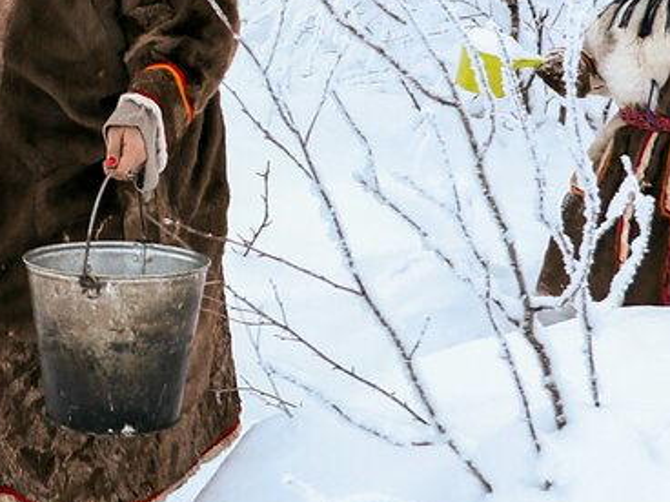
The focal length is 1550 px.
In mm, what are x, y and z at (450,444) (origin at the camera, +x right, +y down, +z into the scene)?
(167, 278, 2262)

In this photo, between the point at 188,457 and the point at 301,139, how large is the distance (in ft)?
3.26

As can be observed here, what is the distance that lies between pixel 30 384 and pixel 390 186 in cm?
249

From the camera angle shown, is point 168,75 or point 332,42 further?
point 332,42

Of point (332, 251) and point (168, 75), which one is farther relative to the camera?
point (332, 251)

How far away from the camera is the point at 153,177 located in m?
2.44

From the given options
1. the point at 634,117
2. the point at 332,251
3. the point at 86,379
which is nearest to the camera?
the point at 86,379

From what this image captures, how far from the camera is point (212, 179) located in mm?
2852

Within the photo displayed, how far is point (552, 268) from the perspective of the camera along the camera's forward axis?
392 cm

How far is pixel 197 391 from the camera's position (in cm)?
286

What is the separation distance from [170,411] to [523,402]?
576 millimetres

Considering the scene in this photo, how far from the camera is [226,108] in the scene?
5.70 metres

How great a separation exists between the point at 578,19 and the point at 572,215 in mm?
1909

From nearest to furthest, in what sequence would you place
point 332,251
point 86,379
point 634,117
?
point 86,379, point 634,117, point 332,251

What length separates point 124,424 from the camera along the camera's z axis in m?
2.39

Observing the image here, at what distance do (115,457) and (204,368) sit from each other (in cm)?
25

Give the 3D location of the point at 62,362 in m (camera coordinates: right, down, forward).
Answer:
(-0.41, 0.17, 2.36)

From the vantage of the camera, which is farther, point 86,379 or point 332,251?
point 332,251

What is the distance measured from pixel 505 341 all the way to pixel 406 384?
2.59 ft

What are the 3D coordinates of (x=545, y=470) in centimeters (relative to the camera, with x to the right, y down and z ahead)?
(30, 31, 223)

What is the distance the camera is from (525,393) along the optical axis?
2.22 m

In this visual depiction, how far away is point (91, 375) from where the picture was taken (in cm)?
234

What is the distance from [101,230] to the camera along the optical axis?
2.65 meters
